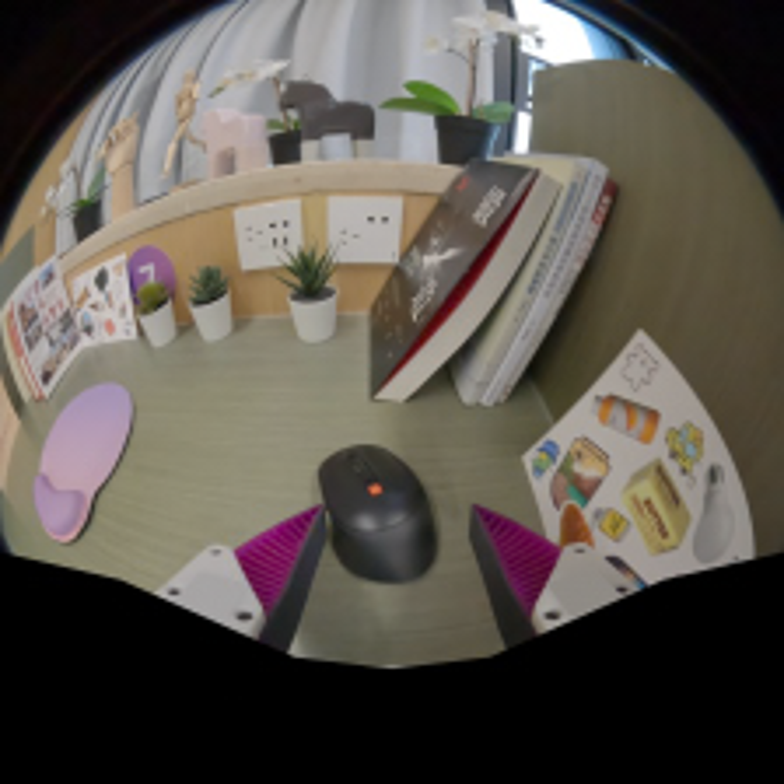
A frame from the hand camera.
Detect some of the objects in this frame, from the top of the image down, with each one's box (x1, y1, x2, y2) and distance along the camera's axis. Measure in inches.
book: [452, 154, 606, 406], 10.2 in
book: [371, 161, 560, 402], 7.6 in
book: [483, 178, 616, 406], 8.1 in
white power socket: [329, 196, 402, 262], 13.1 in
white power socket: [234, 200, 301, 270], 12.6 in
small potted succulent: [276, 248, 336, 343], 14.2 in
small potted succulent: [189, 266, 234, 343], 12.6 in
small potted succulent: [136, 280, 175, 346], 12.8 in
black computer mouse: [318, 444, 438, 581], 6.9 in
white power socket: [154, 546, 266, 640], 2.8 in

